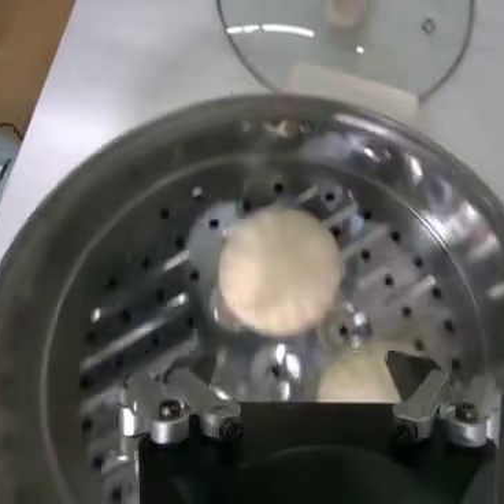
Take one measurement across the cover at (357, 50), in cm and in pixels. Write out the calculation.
Real span ~ 25.6 cm
Opposite edges: (233, 50), (466, 50)
Span in pixels = 466 - 233 = 233 px
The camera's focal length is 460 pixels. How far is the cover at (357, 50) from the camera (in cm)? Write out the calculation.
Depth = focal length * real span / span in pixels = 460 * 25.6 / 233 = 50.5 cm
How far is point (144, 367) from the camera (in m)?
0.280
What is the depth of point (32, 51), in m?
1.207
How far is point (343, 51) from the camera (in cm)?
48.6
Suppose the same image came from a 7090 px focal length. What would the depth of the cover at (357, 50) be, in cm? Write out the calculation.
Depth = focal length * real span / span in pixels = 7090 * 25.6 / 233 = 779.0 cm
